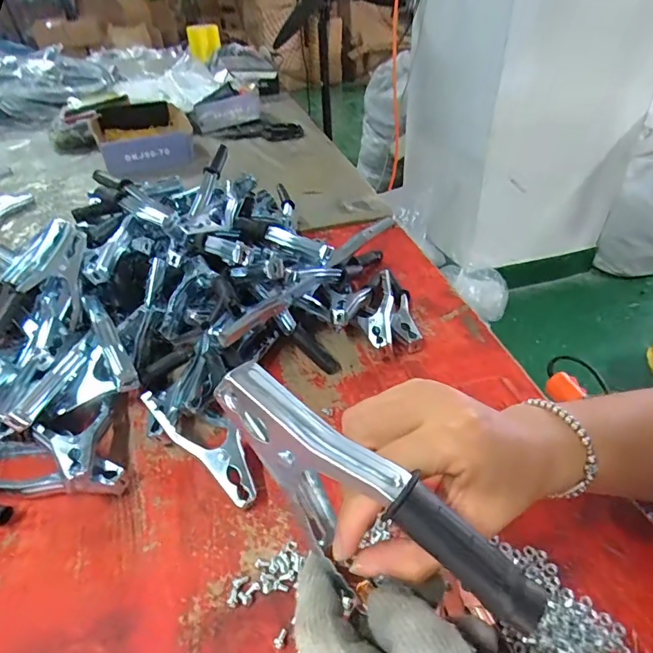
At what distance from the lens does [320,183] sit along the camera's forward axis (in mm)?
906

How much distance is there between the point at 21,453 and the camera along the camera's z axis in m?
0.431

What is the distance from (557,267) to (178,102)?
1.679 m

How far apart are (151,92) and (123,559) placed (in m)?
1.397

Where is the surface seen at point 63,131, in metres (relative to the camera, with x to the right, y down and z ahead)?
(-0.665, -0.492, 1.141)

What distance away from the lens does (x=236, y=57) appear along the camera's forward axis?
1.773 metres

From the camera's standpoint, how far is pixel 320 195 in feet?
2.883

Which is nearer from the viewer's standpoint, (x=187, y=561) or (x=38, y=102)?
(x=187, y=561)

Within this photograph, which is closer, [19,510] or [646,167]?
[19,510]

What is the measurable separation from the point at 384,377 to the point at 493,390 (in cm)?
11.3

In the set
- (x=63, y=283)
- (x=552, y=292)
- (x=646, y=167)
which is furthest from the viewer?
(x=552, y=292)

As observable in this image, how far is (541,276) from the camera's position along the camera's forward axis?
2.047 metres

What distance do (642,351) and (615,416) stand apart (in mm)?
1847

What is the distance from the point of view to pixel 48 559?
35.4 centimetres

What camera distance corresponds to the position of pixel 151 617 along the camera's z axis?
32.0cm

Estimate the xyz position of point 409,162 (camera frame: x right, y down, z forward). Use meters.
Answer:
(0.421, -0.826, 2.282)

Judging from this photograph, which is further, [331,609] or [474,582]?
[331,609]

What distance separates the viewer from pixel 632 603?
31.3 cm

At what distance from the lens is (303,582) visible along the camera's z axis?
200 millimetres

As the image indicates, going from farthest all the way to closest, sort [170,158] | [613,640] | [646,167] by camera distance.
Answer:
1. [646,167]
2. [170,158]
3. [613,640]

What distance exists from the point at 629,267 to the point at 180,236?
2206 mm

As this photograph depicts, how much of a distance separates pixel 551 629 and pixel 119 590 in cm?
30.3

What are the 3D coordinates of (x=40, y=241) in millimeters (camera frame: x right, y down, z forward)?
(-334, -99, 528)
